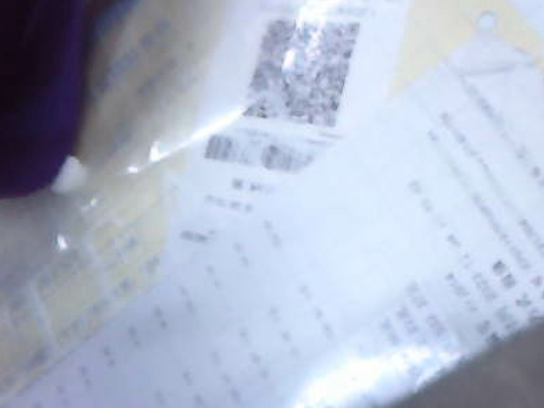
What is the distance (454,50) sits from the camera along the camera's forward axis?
0.523 ft

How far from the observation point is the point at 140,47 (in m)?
0.212

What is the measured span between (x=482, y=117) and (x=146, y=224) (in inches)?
4.01

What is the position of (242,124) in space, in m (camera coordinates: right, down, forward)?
(-0.008, -0.023, 0.185)

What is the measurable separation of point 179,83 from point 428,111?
0.080 m

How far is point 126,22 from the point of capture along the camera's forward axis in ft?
0.714

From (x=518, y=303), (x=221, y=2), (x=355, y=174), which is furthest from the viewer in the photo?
(x=221, y=2)

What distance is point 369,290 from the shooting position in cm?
15.5

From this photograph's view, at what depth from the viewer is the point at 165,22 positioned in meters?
0.209

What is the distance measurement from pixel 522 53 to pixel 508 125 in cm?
1.8

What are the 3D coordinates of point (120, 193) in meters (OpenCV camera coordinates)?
(-0.047, -0.003, 0.202)

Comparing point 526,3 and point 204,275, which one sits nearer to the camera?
point 526,3

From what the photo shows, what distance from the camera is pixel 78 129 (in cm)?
21.7

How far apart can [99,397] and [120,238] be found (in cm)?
4.8

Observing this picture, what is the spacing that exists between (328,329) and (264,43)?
0.280ft

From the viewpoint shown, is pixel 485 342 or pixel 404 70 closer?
pixel 485 342

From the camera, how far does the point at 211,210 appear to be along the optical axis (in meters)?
0.184

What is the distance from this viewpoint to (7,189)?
0.611ft

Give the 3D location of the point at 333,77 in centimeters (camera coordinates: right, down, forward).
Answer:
(1.7, -3.5, 17.4)

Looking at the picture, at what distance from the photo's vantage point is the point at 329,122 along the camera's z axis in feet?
0.563

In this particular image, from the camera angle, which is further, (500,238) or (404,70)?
(404,70)

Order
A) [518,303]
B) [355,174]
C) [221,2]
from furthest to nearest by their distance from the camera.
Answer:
1. [221,2]
2. [355,174]
3. [518,303]

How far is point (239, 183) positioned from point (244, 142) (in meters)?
0.012
